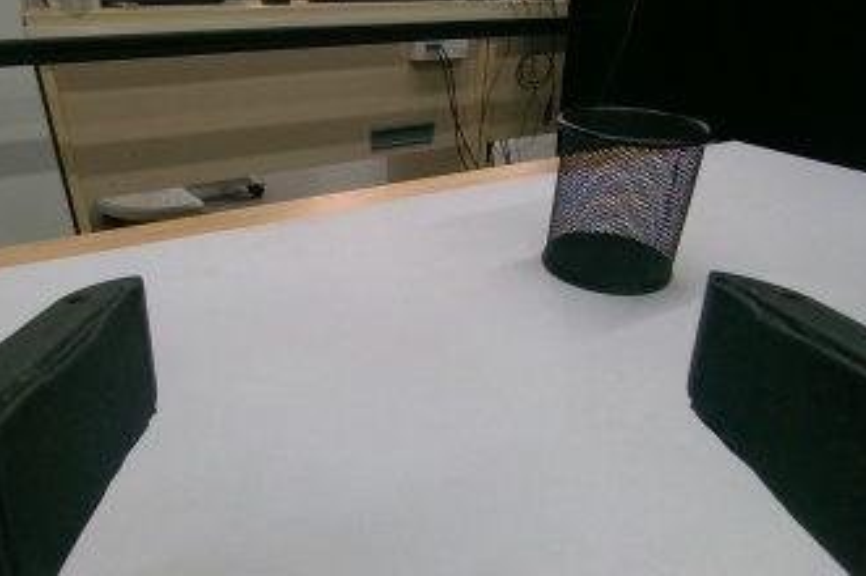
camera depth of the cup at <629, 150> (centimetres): 31.1
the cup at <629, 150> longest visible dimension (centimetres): 12.6
